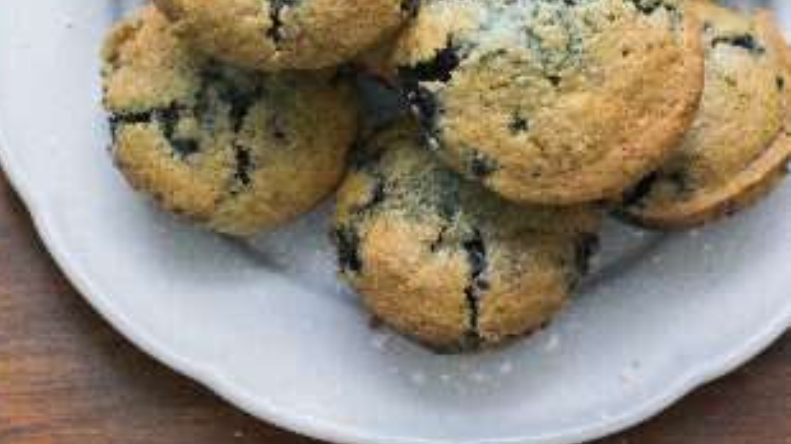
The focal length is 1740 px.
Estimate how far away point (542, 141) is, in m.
0.392
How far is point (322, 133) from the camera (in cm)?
43.7
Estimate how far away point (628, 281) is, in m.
0.457
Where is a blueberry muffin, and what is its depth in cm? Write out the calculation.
Location: (552, 59)
Edges: (409, 24), (697, 98)
Span in pixels = √((697 - 409)² + (98 - 24)²) = 297 px
Real span ≈ 6.7 cm
Distance from the camera = focal length × real span / span in pixels = 1740 × 6.7 / 297 = 39.3 cm
